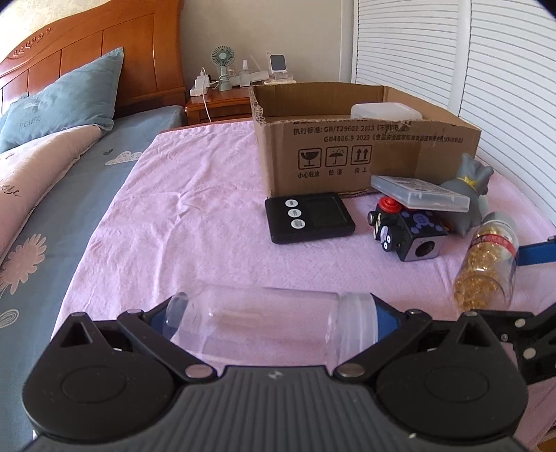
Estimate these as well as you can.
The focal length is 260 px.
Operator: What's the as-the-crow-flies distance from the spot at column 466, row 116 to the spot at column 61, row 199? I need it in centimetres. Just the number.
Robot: 102.0
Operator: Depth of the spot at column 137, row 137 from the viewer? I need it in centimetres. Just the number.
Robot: 67.4
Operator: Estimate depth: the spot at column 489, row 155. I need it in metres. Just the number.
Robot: 0.457
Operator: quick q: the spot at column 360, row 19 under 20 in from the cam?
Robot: no
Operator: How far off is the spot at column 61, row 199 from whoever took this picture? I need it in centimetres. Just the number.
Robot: 43.4
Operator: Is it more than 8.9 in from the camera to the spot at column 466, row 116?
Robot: yes
